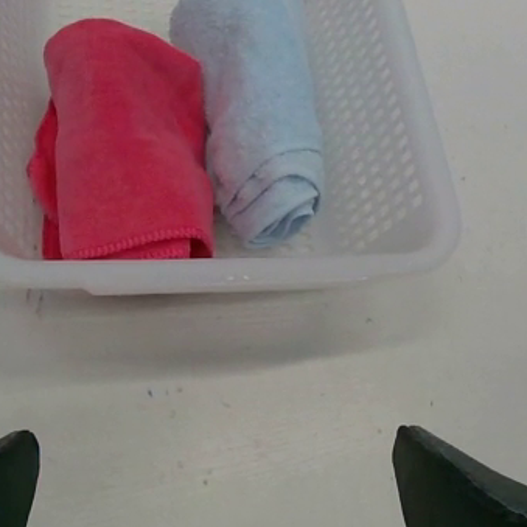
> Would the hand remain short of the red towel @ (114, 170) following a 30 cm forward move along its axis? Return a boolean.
False
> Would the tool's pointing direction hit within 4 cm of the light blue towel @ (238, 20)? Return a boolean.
True
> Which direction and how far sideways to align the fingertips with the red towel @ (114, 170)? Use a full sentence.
Measured sideways from the fingers, the position of the red towel @ (114, 170) is 6.6 cm left.
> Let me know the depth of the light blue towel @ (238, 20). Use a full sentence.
The camera sees the light blue towel @ (238, 20) at a depth of 38.1 cm.
